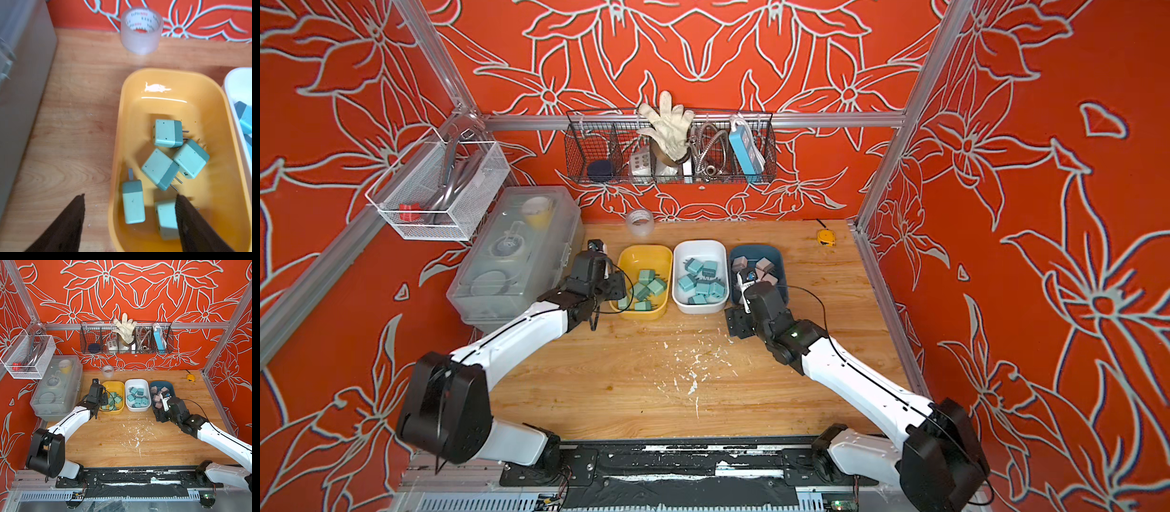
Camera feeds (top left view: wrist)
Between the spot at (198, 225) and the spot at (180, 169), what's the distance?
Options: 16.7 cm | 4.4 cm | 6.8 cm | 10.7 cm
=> 16.7 cm
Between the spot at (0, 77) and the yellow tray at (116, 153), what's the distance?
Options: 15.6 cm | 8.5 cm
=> 15.6 cm
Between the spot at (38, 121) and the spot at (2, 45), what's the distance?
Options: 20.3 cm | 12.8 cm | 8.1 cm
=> 12.8 cm
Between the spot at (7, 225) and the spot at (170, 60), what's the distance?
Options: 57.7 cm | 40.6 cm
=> 40.6 cm
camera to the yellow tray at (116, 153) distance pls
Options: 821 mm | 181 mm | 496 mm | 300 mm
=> 181 mm
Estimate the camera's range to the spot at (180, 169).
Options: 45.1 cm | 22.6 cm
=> 22.6 cm
